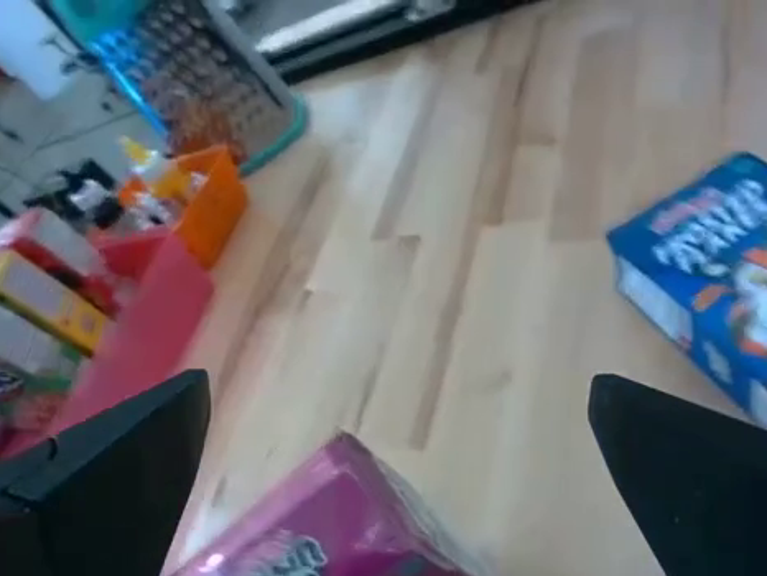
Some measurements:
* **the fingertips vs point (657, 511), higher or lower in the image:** Higher.
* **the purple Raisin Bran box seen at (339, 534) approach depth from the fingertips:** 9 millimetres.
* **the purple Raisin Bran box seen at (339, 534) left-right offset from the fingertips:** Left 14 millimetres.
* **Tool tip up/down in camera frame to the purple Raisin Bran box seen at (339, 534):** Down.
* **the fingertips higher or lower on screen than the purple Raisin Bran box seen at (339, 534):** Higher.
